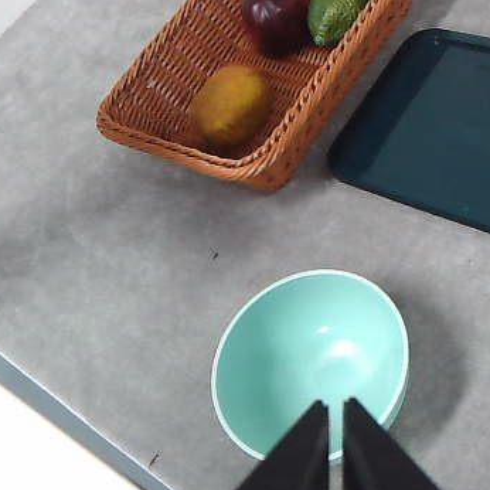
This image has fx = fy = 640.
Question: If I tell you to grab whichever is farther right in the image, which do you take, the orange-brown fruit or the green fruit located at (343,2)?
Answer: the green fruit

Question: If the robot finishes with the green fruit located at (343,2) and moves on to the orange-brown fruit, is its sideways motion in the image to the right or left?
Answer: left

